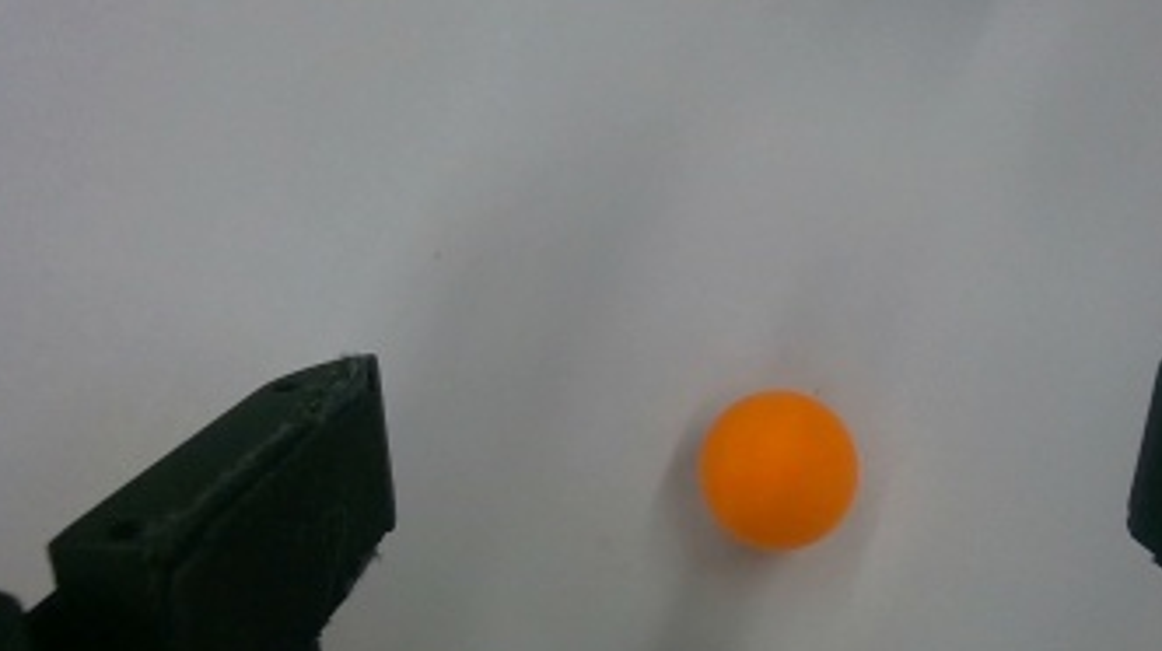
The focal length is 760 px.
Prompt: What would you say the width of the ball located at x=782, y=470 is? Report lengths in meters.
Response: 0.039

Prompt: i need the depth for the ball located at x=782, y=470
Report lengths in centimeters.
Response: 18.1

